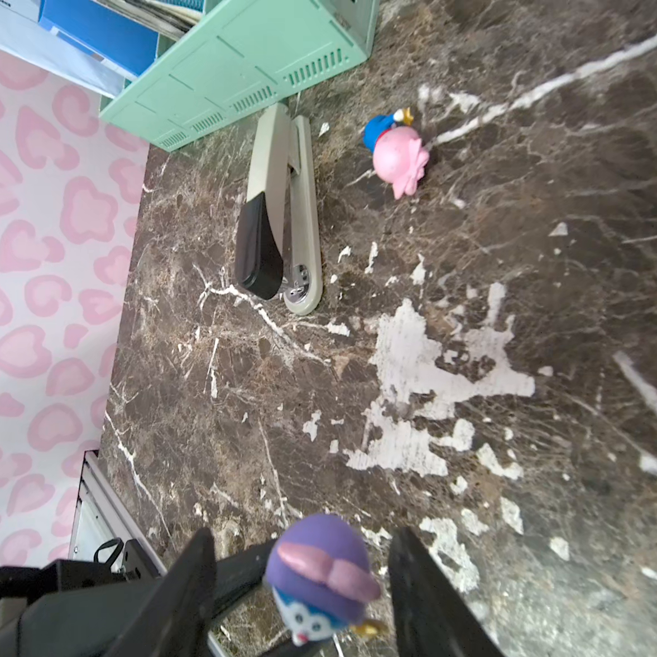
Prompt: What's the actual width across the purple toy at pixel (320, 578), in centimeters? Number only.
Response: 2.6

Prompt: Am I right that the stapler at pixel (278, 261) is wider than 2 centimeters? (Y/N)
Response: Y

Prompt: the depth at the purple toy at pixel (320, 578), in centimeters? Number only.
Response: 9.0

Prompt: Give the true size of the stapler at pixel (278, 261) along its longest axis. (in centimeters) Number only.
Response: 14.3

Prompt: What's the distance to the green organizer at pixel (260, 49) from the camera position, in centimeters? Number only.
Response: 27.8

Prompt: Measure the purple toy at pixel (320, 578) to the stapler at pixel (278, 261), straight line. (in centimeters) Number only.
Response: 19.5

